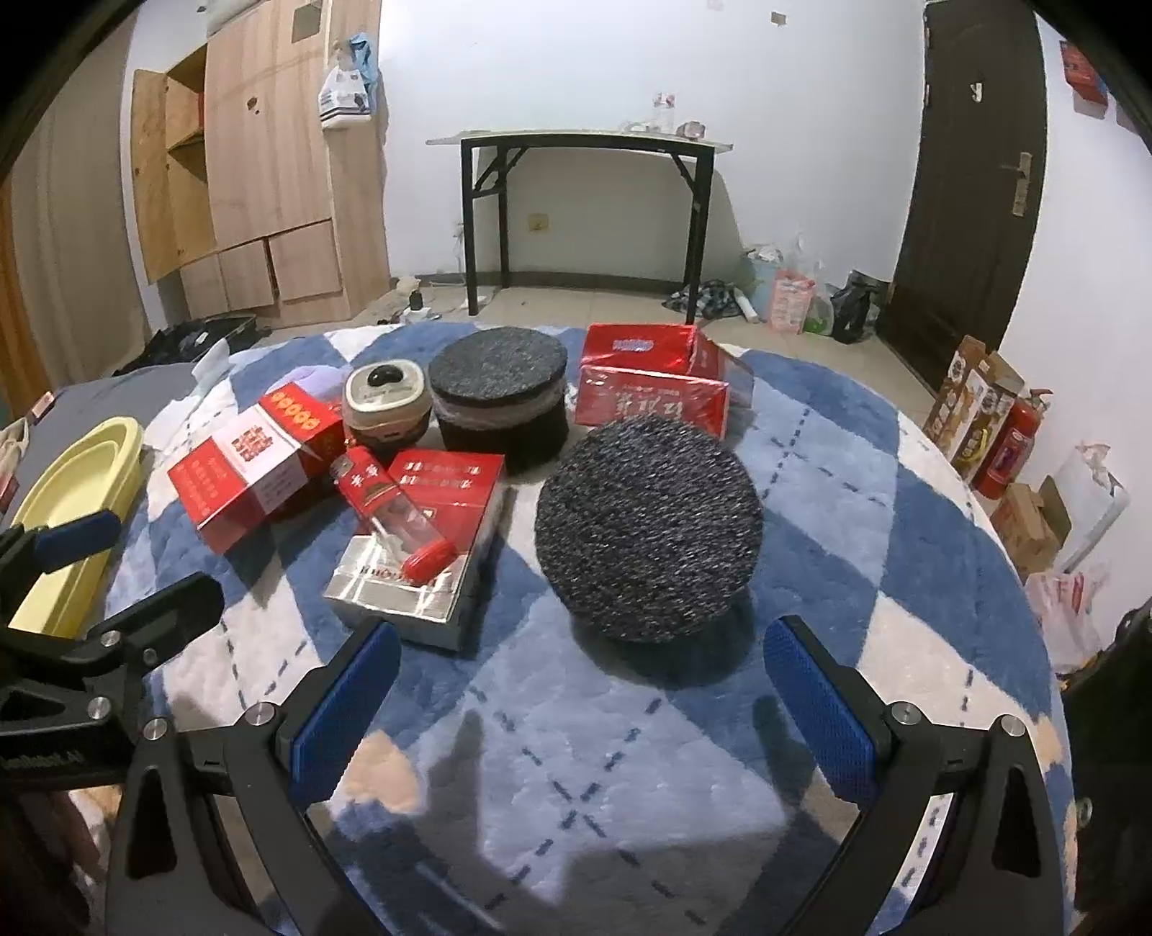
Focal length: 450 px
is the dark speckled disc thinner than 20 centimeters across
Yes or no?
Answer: Yes.
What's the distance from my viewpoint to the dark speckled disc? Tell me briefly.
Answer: 13.6 centimeters or so.
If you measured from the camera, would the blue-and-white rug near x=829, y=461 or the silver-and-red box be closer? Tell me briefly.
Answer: It looks like the silver-and-red box is nearer.
